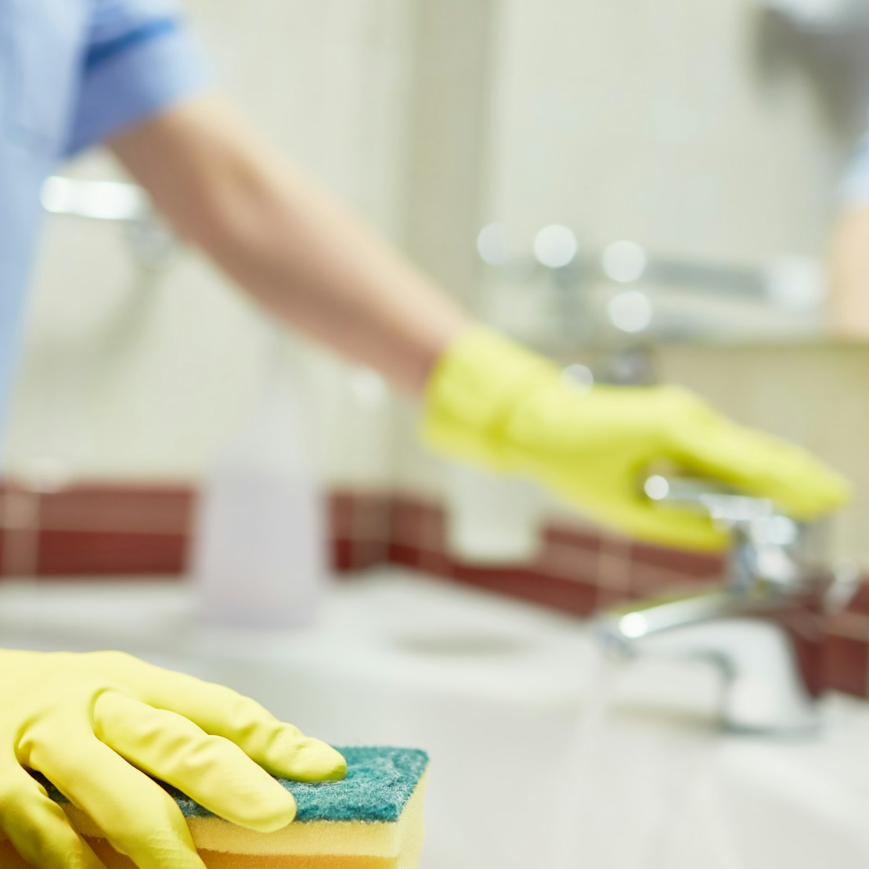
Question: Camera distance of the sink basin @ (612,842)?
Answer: 65.9 centimetres

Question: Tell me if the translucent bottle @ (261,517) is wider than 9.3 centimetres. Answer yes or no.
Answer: No

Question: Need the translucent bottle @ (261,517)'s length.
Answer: 15.9 centimetres

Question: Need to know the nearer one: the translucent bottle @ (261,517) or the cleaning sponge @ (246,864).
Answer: The cleaning sponge

